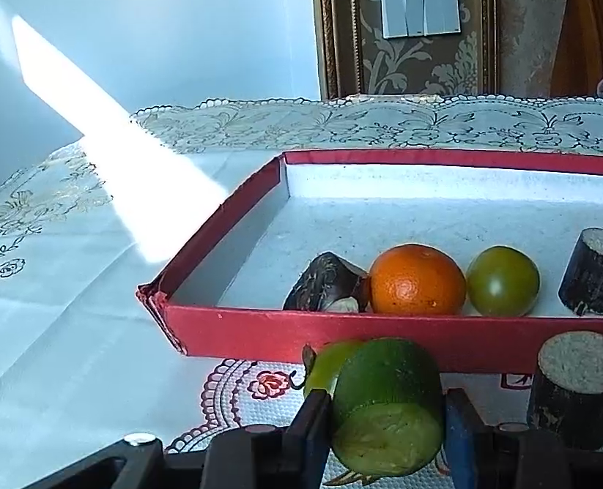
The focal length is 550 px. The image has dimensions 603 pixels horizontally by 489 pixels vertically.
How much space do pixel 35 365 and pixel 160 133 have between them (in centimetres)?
43.4

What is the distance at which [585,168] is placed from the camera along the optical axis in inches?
13.07

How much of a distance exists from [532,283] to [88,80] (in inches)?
30.97

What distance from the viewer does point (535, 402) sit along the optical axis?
0.17m

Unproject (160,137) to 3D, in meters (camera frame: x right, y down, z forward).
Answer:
(-0.167, -0.125, 0.620)

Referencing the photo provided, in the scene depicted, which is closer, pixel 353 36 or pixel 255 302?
pixel 255 302

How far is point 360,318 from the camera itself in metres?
0.20

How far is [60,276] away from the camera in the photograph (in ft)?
1.09

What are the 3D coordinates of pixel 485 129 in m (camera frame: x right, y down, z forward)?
(0.180, -0.116, 0.518)

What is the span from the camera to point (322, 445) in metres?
0.13

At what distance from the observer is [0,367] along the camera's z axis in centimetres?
25.2

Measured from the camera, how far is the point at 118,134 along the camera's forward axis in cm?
66.4

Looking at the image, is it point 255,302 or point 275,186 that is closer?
point 255,302

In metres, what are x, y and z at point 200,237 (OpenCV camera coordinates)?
(-0.053, -0.004, 0.286)

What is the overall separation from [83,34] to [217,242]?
0.65 m

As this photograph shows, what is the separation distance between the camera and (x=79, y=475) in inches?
3.33

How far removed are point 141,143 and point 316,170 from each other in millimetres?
306

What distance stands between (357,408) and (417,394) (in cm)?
1.7

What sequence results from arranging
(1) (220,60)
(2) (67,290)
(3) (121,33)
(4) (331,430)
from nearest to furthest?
(4) (331,430) → (2) (67,290) → (3) (121,33) → (1) (220,60)

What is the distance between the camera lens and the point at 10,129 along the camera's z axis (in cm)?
77.6

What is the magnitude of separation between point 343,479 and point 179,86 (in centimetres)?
80.8

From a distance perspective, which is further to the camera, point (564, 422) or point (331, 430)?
point (564, 422)

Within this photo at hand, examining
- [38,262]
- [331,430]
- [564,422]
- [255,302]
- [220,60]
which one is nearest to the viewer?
[331,430]
